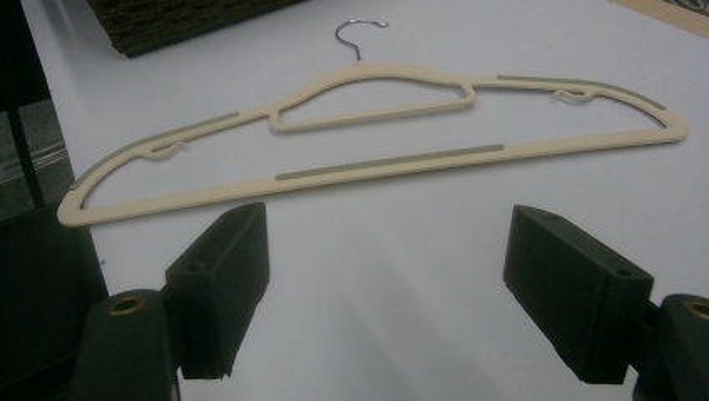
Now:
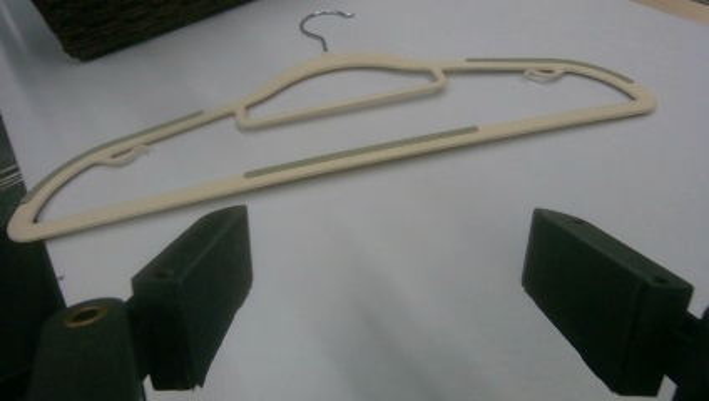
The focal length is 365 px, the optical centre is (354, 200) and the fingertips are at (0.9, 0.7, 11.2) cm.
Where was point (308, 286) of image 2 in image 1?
[326, 287]
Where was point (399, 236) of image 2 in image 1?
[417, 246]
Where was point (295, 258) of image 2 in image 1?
[316, 259]
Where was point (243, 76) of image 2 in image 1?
[278, 80]
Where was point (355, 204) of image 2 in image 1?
[378, 213]
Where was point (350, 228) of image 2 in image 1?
[371, 235]
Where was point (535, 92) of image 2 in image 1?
[564, 113]
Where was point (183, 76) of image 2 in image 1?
[221, 76]
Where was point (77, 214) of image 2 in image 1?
[120, 204]
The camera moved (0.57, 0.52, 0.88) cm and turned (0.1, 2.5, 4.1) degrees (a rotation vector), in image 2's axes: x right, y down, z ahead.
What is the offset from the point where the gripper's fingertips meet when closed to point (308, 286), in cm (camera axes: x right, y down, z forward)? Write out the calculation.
Match in image 1: (326, 287)
Lens distortion: small
Without the rotation = (326, 287) rotated by (-0.1, -2.5, -4.1) degrees = (316, 290)
Shift in x = 316 - 308 = 8 px, too small to triangulate
Estimated depth ~ 18.3 cm
Right of the camera = (x - centre x) * depth / focal length = (308 - 354) * 18.3 / 365 = -2.3 cm
Down from the camera = (y - centre y) * depth / focal length = (286 - 200) * 18.3 / 365 = 4.3 cm
Offset = (right, down, depth) - fingertips = (-2.3, 4.3, 18.3) - (0.9, 0.7, 11.2) = (-3.2, 3.6, 7.1) cm
Between the fingers? no
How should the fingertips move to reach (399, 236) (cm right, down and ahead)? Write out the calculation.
Match in image 1: (417, 246)
Lens distortion: small
Without the rotation = (417, 246) rotated by (-0.1, -2.5, -4.1) degrees = (404, 242)
Shift in y = 242 - 236 = 6 px, too small to triangulate
Estimated depth ~ 19.8 cm
Right of the camera = (x - centre x) * depth / focal length = (399 - 354) * 19.8 / 365 = 2.4 cm
Down from the camera = (y - centre y) * depth / focal length = (236 - 200) * 19.8 / 365 = 2.0 cm
Offset = (right, down, depth) - fingertips = (2.4, 2.0, 19.8) - (0.9, 0.7, 11.2) = (1.5, 1.3, 8.6) cm
Between the fingers? no
